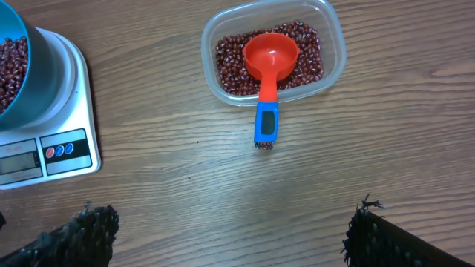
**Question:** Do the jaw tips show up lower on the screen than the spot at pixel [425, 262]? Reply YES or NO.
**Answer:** NO.

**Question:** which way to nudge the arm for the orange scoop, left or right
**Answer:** That's right.

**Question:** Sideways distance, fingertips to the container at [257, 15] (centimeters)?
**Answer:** That's 2.5 cm right.

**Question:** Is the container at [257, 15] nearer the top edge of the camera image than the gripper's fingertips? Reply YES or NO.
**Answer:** YES.

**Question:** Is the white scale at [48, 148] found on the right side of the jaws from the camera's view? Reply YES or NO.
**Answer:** NO.

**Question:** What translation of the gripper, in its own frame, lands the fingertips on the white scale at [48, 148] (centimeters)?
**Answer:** Move the gripper 26.2 cm left, 8.8 cm down and 22.0 cm forward.

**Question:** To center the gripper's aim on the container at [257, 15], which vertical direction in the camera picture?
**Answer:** Up, in the image.

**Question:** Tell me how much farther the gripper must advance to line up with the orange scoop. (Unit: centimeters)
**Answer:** Something like 26.2 cm.

